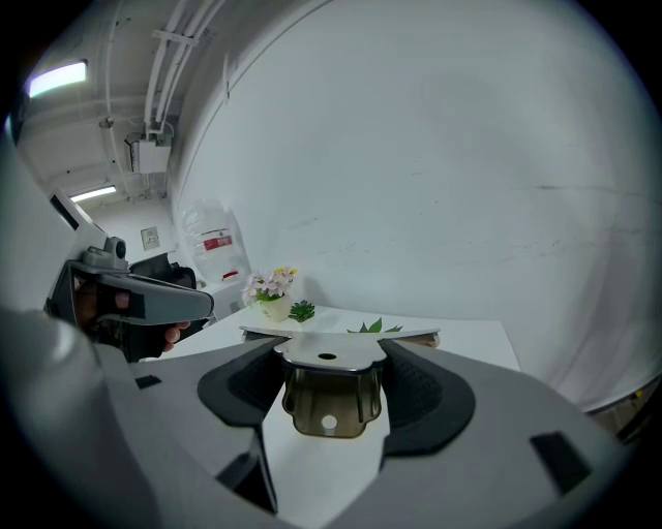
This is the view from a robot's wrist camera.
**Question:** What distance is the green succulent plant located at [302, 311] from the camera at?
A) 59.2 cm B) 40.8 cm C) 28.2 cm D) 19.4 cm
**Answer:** B

